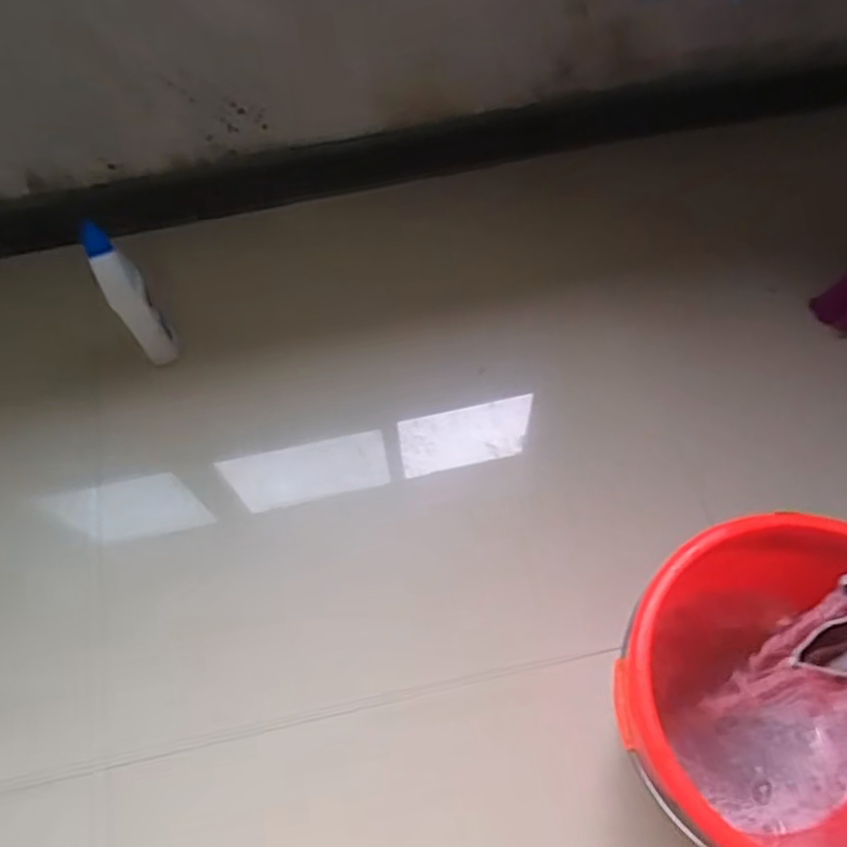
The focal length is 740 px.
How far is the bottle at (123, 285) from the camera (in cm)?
97.7
